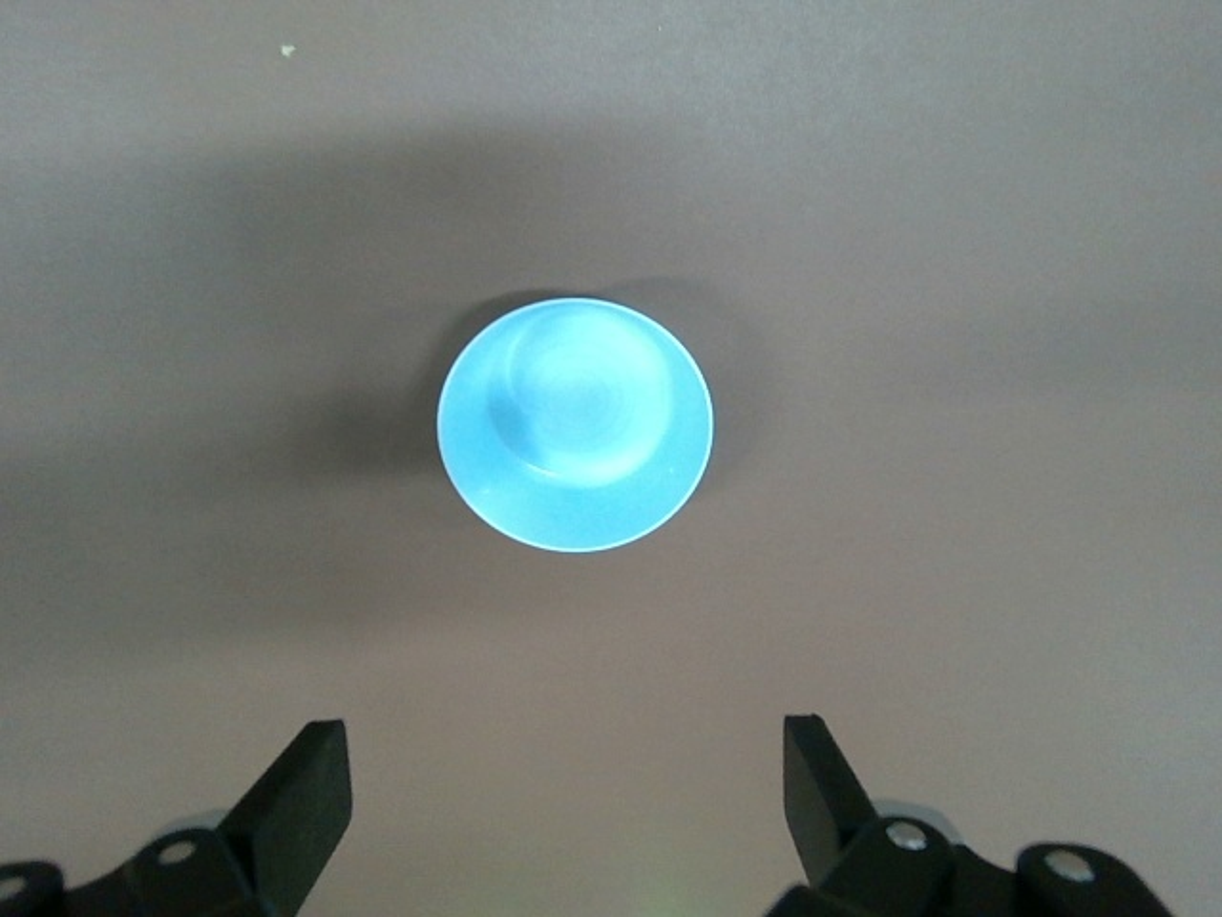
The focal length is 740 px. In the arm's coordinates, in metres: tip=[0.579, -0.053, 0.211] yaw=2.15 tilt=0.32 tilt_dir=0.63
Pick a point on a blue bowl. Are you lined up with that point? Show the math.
Blue bowl: at (575, 411)
Where the gripper would land: (579, 395)
Error right in the picture: about -0.003 m
Error up in the picture: about -0.008 m
Picture right, in the arm's axes = (cos(yaw), sin(yaw)) = (cos(2.15), sin(2.15)) = (-0.547, 0.837)
Picture up, in the arm's axes = (-sin(yaw), cos(yaw)) = (-0.837, -0.547)
Move = error right * picture right + error up * picture up = -0.003 * (-0.547, 0.837) + (-0.008) * (-0.837, -0.547) = (0.008, 0.002) m
New position = tip + move = (0.579, -0.053) + (0.008, 0.002) = (0.587, -0.051) m
Distance to move = sqrt(0.008^2 + 0.002^2) = 0.008 m
Lined up (within 0.02 m)? 0.008 < 0.02, so yes
